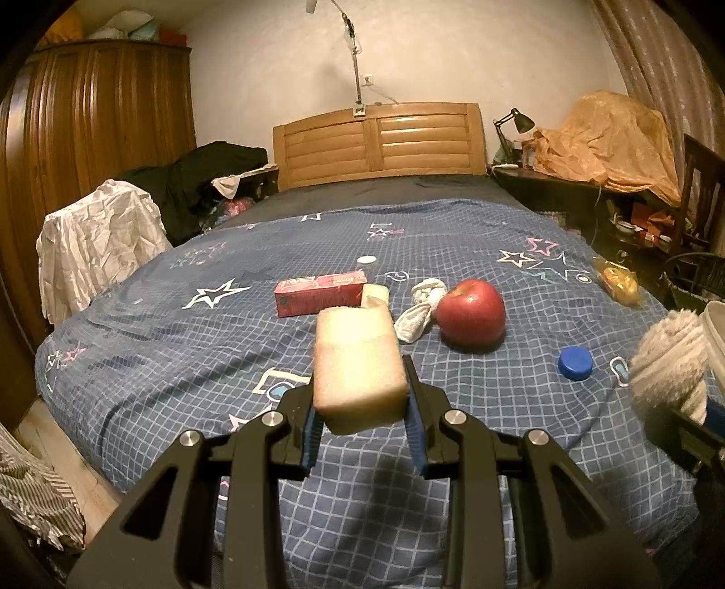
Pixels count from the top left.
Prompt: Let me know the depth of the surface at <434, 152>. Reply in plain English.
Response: Along the camera's viewing axis, the surface at <434, 152> is 163 cm out.

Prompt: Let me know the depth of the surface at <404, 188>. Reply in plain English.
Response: Along the camera's viewing axis, the surface at <404, 188> is 134 cm out.

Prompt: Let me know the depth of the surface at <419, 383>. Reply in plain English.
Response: Along the camera's viewing axis, the surface at <419, 383> is 10 cm out.

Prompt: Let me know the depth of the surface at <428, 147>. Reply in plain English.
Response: Along the camera's viewing axis, the surface at <428, 147> is 163 cm out.

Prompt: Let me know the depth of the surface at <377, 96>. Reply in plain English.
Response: Along the camera's viewing axis, the surface at <377, 96> is 156 cm out.

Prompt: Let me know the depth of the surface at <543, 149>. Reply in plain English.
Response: Along the camera's viewing axis, the surface at <543, 149> is 124 cm out.

